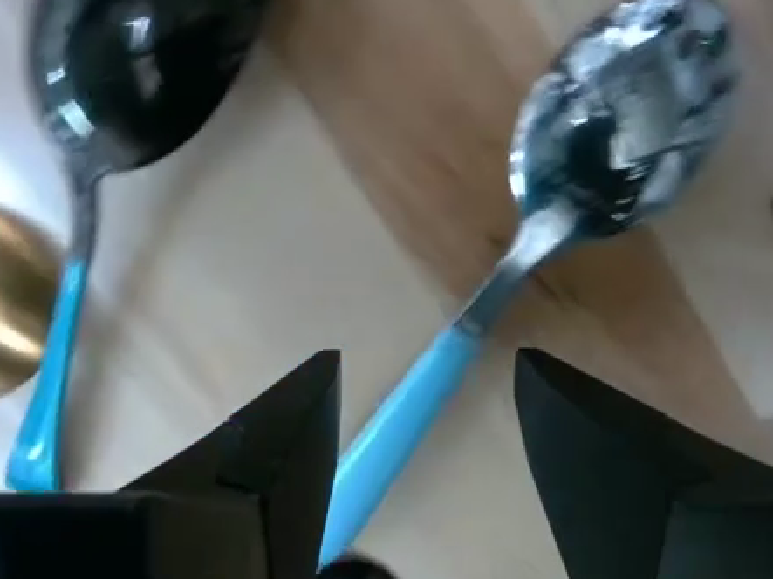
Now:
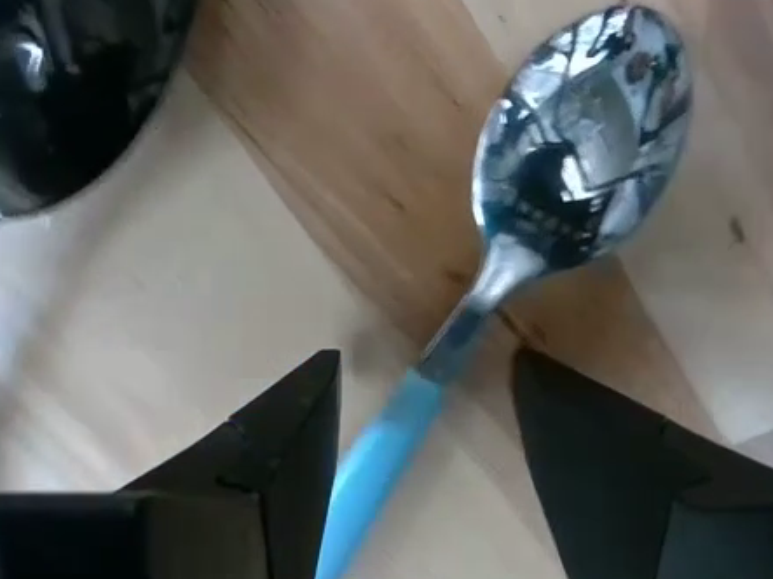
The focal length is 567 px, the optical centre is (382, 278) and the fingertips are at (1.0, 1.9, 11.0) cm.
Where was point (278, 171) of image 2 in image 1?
[340, 138]
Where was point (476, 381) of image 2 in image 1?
[511, 335]
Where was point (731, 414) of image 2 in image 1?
[761, 388]
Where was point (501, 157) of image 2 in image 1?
[547, 128]
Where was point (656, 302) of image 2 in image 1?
[689, 273]
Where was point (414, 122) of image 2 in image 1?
[464, 95]
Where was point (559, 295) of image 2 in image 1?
[592, 261]
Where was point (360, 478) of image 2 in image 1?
[392, 425]
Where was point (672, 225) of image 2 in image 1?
[710, 201]
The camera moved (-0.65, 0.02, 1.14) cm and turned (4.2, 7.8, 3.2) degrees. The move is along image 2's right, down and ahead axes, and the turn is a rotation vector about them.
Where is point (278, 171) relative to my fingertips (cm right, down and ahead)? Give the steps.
Match in image 1: (340, 138)
Lens distortion: small
With the camera's turn undone = (340, 138) rotated by (-4.2, -7.8, -3.2) degrees = (256, 184)
Shift in x = 256 - 278 = -22 px
Pixels from centre = 256 - 382 = -126 px
Depth = (focal length * move right - pixels from centre * move ahead) / shift = (567 * (-0.65) - (-126) * 1.14) / (-22) = (-368.55 - (-143.64)) / (-22) = -224.91 / (-22) = 10.2 cm
Right of the camera = (x - centre x) * depth / focal length = (278 - 382) * 10.2 / 567 = -1.9 cm
Down from the camera = (y - centre y) * depth / focal length = (171 - 278) * 10.2 / 567 = -1.9 cm
From the fingertips = (right, down, depth) - fingertips = (-1.9, -1.9, 10.2) - (1.0, 1.9, 11.0) = (-2.9, -3.8, -0.8) cm
Would closing now pinch that exact spot? no
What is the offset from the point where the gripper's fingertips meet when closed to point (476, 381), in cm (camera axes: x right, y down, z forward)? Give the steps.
Match in image 1: (511, 335)
Lens distortion: small
With the camera's turn undone = (511, 335) rotated by (-4.2, -7.8, -3.2) degrees = (437, 371)
Shift in x = 437 - 476 = -39 px
Pixels from centre = 437 - 382 = 55 px
Depth = (focal length * move right - pixels from centre * move ahead) / shift = (567 * (-0.65) - 55 * 1.14) / (-39) = (-368.55 - 62.7) / (-39) = -431.25 / (-39) = 11.1 cm
Right of the camera = (x - centre x) * depth / focal length = (476 - 382) * 11.1 / 567 = 1.8 cm
Down from the camera = (y - centre y) * depth / focal length = (381 - 278) * 11.1 / 567 = 2.0 cm
From the fingertips = (right, down, depth) - fingertips = (1.8, 2.0, 11.1) - (1.0, 1.9, 11.0) = (0.8, 0.1, 0.1) cm
Would closing now pinch that exact spot? yes
